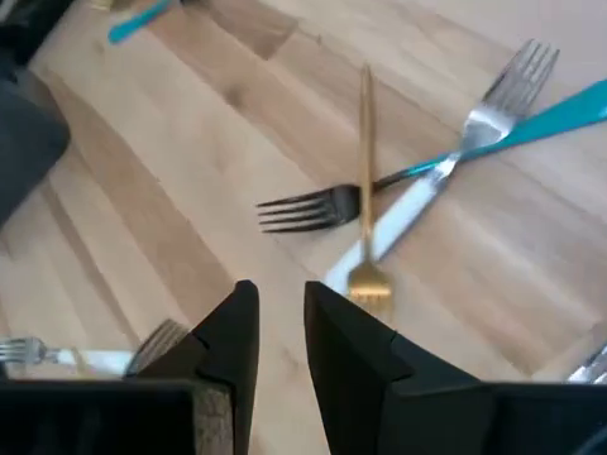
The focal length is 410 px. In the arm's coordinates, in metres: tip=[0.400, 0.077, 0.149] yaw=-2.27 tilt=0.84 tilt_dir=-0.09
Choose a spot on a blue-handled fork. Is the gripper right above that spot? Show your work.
Blue-handled fork: pixel (541, 116)
Spot straight below the gripper: (406, 329)
Gap right in the image ≈ 0.082 m
Gap up in the image ≈ 0.108 m
Image right, in the arm's axes = (cos(yaw), sin(yaw)) = (cos(-2.27), sin(-2.27)) = (-0.644, -0.765)
Image up, in the arm's axes = (-sin(yaw), cos(yaw)) = (0.765, -0.644)
Move = gap right × image right + gap up × image up = 0.082 × (-0.644, -0.765) + 0.108 × (0.765, -0.644) = (0.030, -0.132) m
Target = tip + move = (0.400, 0.077) + (0.030, -0.132) = (0.430, -0.055) m
Distance to move = √(0.030² + (-0.132)²) = 0.135 m
Lined up (within 0.02 m)? 0.135 ≥ 0.02, so no
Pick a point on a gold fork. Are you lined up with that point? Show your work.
Gold fork: pixel (364, 178)
Spot straight below the gripper: (406, 329)
Gap right in the image ≈ -0.013 m
Gap up in the image ≈ 0.092 m
Image right, in the arm's axes = (cos(yaw), sin(yaw)) = (cos(-2.27), sin(-2.27)) = (-0.644, -0.765)
Image up, in the arm's axes = (-sin(yaw), cos(yaw)) = (0.765, -0.644)
Move = gap right × image right + gap up × image up = -0.013 × (-0.644, -0.765) + 0.092 × (0.765, -0.644) = (0.079, -0.049) m
Target = tip + move = (0.400, 0.077) + (0.079, -0.049) = (0.479, 0.028) m
Distance to move = √(0.079² + (-0.049)²) = 0.093 m
Lined up (within 0.02 m)? 0.093 ≥ 0.02, so no
